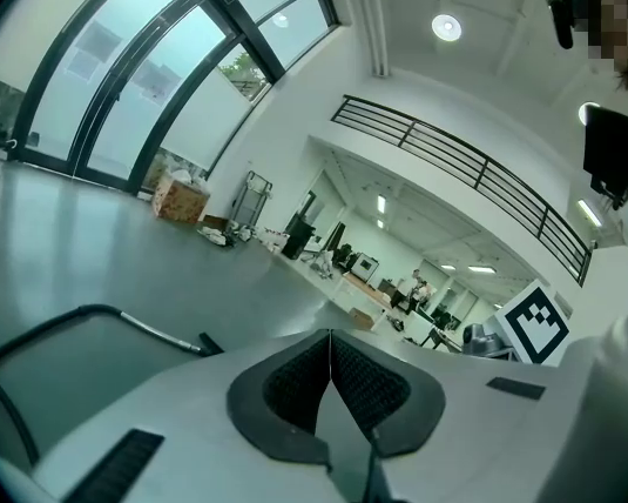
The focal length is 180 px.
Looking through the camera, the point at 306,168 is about 377 centimeters away.
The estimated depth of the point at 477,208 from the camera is 204 centimeters.
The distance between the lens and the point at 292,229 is 474 centimeters.
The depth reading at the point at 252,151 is 249 centimeters.
